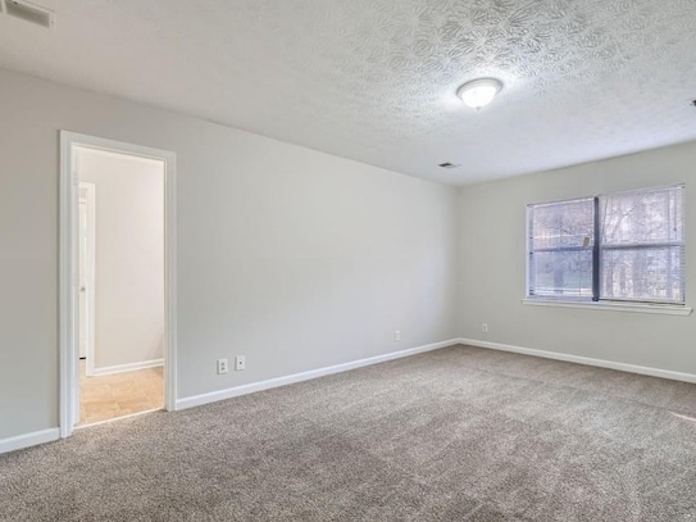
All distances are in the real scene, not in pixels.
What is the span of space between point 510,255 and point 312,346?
3166mm

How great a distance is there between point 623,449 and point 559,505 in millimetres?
981

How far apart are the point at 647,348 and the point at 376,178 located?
3639 mm

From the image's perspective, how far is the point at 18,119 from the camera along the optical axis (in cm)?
253

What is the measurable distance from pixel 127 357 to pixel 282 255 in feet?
7.78

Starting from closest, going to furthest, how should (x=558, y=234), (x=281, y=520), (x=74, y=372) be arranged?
(x=281, y=520) → (x=74, y=372) → (x=558, y=234)

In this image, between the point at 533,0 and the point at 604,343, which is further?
the point at 604,343

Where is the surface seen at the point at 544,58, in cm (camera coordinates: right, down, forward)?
(119, -123, 237)

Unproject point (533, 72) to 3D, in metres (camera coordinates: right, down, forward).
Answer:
(1.20, -1.22, 2.54)

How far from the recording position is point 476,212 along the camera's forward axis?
5.89 m

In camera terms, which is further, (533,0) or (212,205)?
(212,205)

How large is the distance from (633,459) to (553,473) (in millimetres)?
622

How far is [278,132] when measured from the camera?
3667 mm

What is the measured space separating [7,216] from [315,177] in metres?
2.63

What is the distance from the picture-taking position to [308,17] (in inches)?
78.4

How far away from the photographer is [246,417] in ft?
9.99

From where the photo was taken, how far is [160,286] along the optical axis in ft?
16.0

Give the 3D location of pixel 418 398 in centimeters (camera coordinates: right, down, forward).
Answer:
(64, 126, 352)

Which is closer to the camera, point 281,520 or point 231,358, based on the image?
point 281,520

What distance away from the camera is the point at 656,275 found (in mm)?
4301

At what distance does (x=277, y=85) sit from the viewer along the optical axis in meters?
2.72

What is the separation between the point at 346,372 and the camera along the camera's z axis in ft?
14.4

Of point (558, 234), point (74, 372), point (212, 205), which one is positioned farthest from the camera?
point (558, 234)
